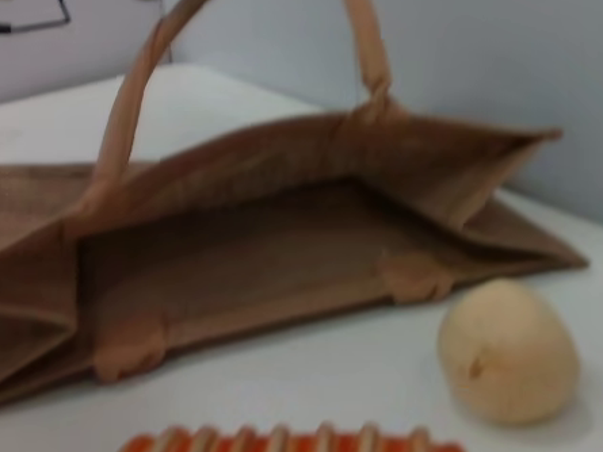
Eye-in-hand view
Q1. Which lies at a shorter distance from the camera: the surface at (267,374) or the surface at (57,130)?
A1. surface at (267,374)

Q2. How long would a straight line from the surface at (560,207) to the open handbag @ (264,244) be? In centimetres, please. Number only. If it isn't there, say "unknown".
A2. 21.8

